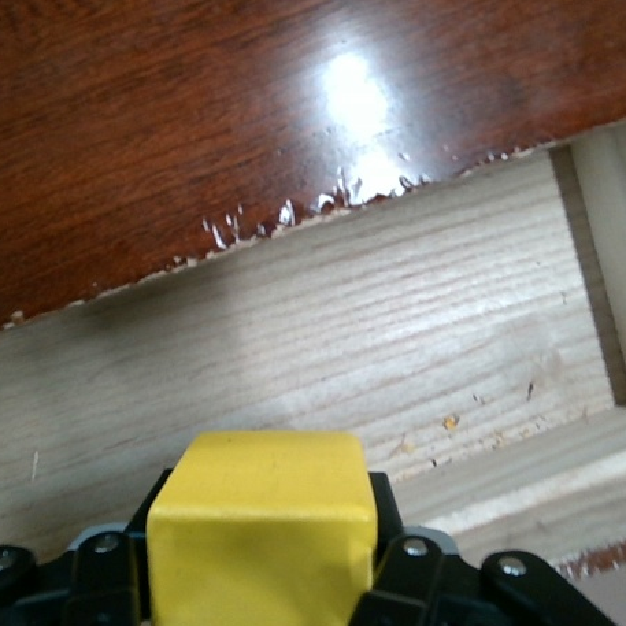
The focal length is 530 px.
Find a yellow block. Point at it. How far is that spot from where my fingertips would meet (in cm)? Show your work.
Where the fingertips would meet: at (278, 500), depth ≈ 16.4 cm
Yellow block: at (262, 518), depth ≈ 11.2 cm
Forward = object depth − fingertip depth = 11.2 − 16.4 = -5.2 cm
Right of the fingertips ≈ 0.0 cm
Down from the fingertips ≈ -1.5 cm
Total distance = √(forward² + right² + down²) = √((-5.2)² + 0.0² + (-1.5)²) = 5.4 cm
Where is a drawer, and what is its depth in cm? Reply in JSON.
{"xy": [511, 325], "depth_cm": 23.6}
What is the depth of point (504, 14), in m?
0.141
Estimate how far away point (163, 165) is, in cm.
13.6
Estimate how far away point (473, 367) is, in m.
0.236
